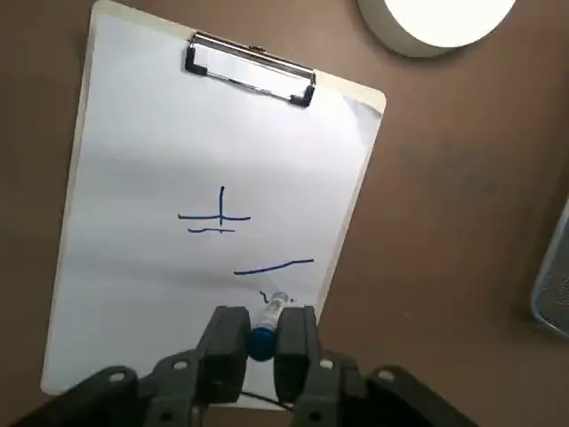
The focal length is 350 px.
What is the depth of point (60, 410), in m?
0.079
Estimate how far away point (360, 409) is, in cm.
9.5
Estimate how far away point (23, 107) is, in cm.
23.4
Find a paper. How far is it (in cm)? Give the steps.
Pixel: (160, 142)
Edges: (66, 195), (345, 233)
Span in pixels = √((345 − 66)² + (233 − 195)²) = 282 px
True span ≈ 22.1 cm
Depth = focal length × true span / span in pixels = 350 × 22.1 / 282 = 27.4 cm
